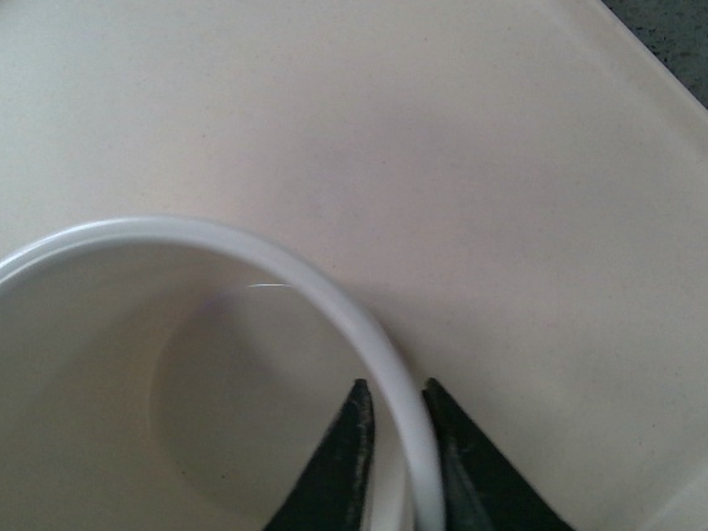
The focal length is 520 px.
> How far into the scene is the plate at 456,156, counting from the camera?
17.4 cm
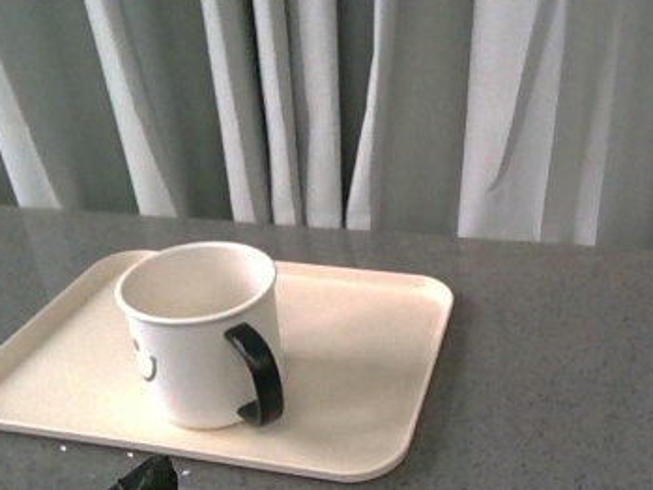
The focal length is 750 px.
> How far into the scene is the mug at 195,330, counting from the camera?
42.9 cm
